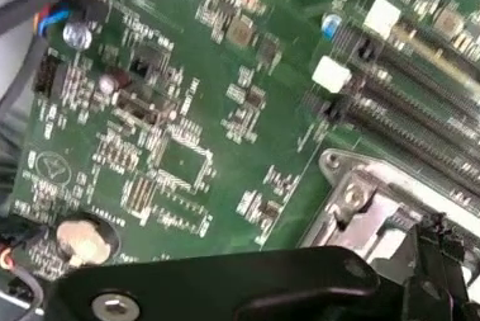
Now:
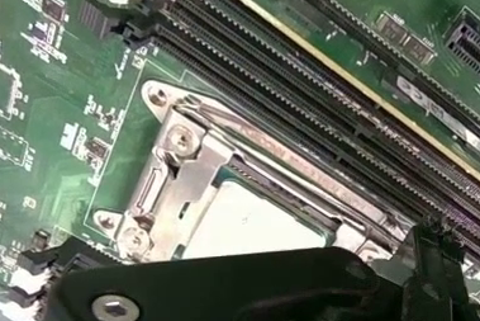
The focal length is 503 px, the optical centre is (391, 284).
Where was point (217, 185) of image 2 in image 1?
[380, 234]
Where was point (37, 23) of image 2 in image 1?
[237, 112]
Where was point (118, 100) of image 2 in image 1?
[295, 168]
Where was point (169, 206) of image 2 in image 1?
hidden
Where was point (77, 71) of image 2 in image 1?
[264, 147]
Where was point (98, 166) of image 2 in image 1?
[267, 226]
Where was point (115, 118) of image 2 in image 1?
[291, 183]
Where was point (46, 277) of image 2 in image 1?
out of view
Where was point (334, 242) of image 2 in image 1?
[478, 275]
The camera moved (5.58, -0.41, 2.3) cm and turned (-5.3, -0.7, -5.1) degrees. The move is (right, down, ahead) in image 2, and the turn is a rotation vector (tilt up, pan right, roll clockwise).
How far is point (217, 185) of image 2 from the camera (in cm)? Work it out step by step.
In image 1: (380, 234)
Lens distortion: small
Without the rotation = (380, 234) rotated by (5.3, 0.7, 5.1) degrees = (393, 186)
Disparity in x = 393 − 217 = 176 px
Pixels from centre = 393 − 391 = 2 px
Depth = (focal length × move right − pixels from centre × move ahead) ÷ disparity = (503 × 5.58 − 2 × 2.3) ÷ 176 = (2806.74 − 4.6) ÷ 176 = 2802.14 ÷ 176 = 15.9 cm
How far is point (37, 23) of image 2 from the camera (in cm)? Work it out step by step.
In image 1: (237, 112)
Lens distortion: small
Without the rotation = (237, 112) rotated by (5.3, 0.7, 5.1) degrees = (256, 46)
Disparity in x = 256 − 37 = 219 px
Pixels from centre = 256 − 391 = -135 px
Depth = (focal length × move right − pixels from centre × move ahead) ÷ disparity = (503 × 5.58 − (-135) × 2.3) ÷ 219 = (2806.74 − (-310.5)) ÷ 219 = 3117.24 ÷ 219 = 14.2 cm
